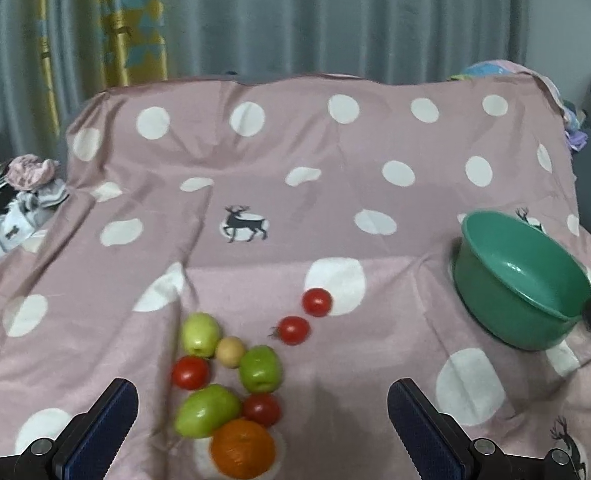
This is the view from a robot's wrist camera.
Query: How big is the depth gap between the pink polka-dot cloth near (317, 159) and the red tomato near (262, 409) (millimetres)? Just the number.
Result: 413
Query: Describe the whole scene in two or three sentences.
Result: A dusty pink cloth with white polka dots and a few dark deer figures covers the surface, with a group of red, green, tan and orange round fruits or vegetables in the lower middle. A green bowl sits tilted on the right, and grey-blue curtains hang in the background. Two dark gripper fingers reach in from the bottom of the view.
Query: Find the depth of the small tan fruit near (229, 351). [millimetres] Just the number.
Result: 239
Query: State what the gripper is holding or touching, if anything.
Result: The gripper is open and is not holding anything.
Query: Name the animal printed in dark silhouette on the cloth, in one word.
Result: Deer
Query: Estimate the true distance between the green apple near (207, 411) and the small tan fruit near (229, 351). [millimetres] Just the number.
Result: 62
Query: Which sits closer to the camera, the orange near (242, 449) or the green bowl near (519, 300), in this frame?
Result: orange
